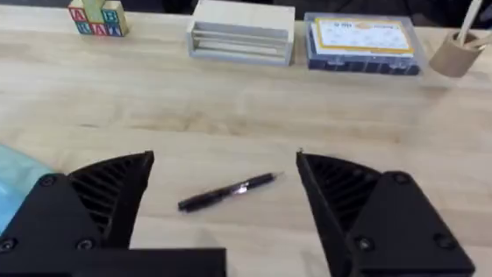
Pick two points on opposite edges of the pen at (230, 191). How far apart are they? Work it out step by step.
True size ~ 13.5 cm
Endpoints: (178, 209), (277, 176)
Size in the image = sqrt((277 - 178)**2 + (209 - 176)**2) = 104 px
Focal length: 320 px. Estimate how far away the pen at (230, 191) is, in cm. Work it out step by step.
Depth = focal length * true size / size in the image = 320 * 13.5 / 104 = 41.5 cm
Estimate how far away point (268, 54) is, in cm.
57.4
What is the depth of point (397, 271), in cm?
10.0
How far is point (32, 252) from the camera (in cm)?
10.5
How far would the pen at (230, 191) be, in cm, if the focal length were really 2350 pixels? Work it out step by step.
Depth = focal length * true size / size in the image = 2350 * 13.5 / 104 = 305.0 cm
